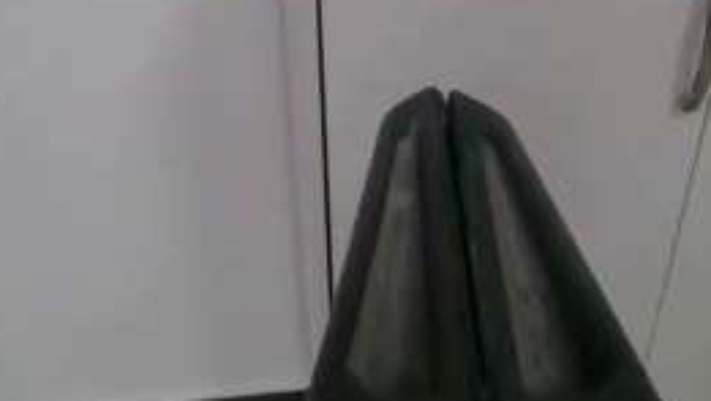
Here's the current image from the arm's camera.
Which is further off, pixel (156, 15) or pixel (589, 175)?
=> pixel (156, 15)
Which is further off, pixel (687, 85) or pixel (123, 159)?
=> pixel (123, 159)
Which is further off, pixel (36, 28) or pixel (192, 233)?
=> pixel (192, 233)
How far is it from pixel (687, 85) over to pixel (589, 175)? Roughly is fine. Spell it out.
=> eight centimetres
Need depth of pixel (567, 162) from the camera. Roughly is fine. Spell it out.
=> fifty-three centimetres
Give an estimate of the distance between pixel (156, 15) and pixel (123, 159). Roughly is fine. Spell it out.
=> fourteen centimetres
